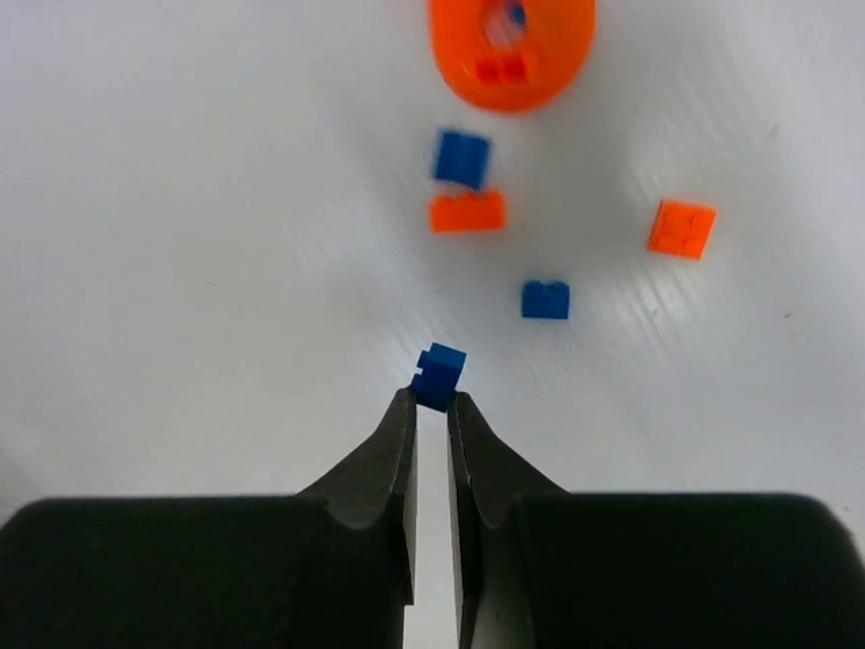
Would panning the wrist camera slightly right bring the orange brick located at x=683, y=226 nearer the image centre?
yes

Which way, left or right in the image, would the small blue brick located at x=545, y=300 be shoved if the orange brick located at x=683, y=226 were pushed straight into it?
left

